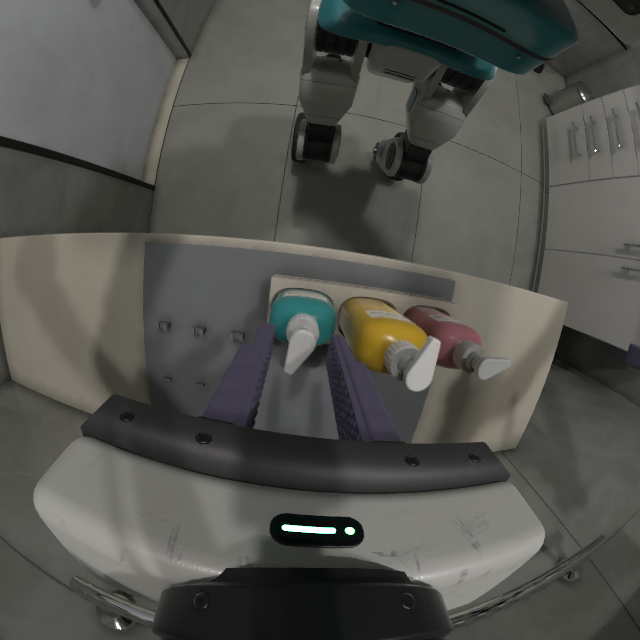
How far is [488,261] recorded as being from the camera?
1181 millimetres

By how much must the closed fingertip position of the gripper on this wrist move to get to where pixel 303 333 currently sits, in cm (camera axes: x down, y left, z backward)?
(-0.8, -0.2, -0.3)

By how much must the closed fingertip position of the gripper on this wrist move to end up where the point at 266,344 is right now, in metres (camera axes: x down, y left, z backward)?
(-0.004, 0.018, 0.044)

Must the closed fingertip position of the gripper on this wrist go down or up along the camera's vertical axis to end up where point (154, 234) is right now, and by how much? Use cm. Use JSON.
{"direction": "up", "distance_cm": 14.0}

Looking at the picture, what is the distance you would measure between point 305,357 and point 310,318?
0.127 ft

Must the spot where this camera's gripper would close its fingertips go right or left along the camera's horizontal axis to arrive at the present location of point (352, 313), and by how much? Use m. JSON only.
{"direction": "right", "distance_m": 0.047}

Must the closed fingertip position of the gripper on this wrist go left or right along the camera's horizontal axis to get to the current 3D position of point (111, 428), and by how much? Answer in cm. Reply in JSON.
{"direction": "left", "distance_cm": 4.1}

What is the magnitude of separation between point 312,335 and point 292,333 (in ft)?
0.052

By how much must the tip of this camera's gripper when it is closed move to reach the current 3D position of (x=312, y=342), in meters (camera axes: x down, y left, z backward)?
(-0.001, -0.008, -0.005)

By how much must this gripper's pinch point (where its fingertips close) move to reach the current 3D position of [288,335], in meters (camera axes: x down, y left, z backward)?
(-0.005, 0.013, -0.028)

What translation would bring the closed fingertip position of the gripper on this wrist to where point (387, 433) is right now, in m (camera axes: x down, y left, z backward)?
(0.026, -0.040, 0.108)

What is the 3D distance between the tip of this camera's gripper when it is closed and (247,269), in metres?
0.182

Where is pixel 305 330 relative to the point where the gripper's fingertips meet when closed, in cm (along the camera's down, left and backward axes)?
(-1.0, -0.3, -0.4)

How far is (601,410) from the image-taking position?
2.093ft

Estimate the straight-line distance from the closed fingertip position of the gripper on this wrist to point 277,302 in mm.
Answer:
74

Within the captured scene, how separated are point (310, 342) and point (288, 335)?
0.100 ft

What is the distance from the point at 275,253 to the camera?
0.345 metres

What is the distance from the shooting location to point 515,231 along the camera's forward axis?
1.149 m

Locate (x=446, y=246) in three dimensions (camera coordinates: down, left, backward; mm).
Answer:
(-337, -581, -1154)

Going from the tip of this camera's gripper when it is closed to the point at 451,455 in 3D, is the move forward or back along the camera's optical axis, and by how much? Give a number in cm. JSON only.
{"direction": "back", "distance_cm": 13.3}
